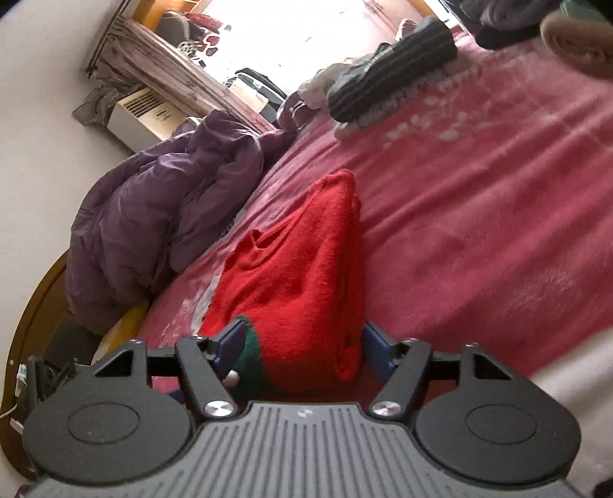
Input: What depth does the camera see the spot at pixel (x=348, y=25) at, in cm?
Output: 237.2 cm
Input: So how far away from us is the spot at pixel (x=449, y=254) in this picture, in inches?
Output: 5.6 in
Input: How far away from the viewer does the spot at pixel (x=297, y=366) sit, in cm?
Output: 11.3 cm
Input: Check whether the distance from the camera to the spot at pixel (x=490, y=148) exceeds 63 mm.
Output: yes
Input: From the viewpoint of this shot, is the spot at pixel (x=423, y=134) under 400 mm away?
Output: yes
